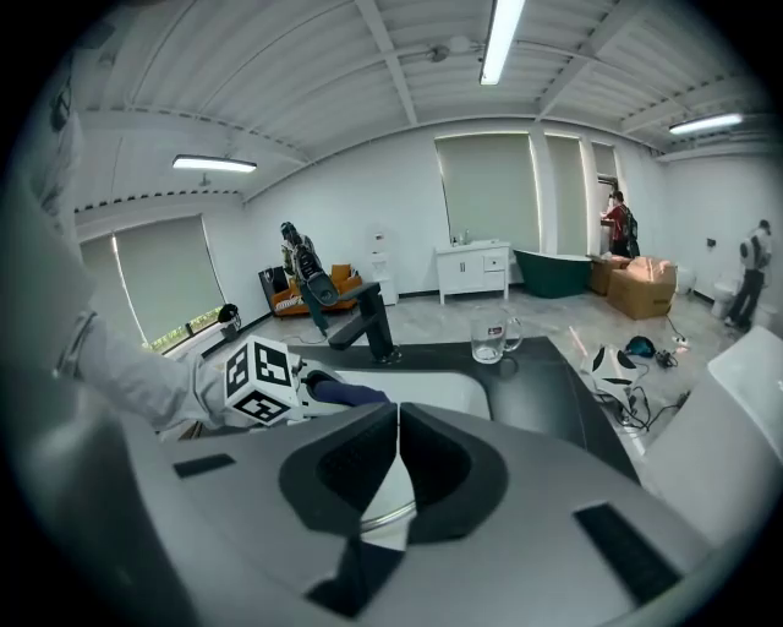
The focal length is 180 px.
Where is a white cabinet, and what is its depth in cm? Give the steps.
Location: (476, 273)
Edge pixels: (471, 244), (476, 292)
Size in the image = √((476 − 471)² + (292 − 244)²) = 48 px
Actual size ≈ 63.3 cm
Depth = focal length × actual size / size in the image = 180 × 63.3 / 48 = 237.4 cm
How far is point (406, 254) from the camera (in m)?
2.790
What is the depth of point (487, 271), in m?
2.262
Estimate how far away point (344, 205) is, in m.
2.647
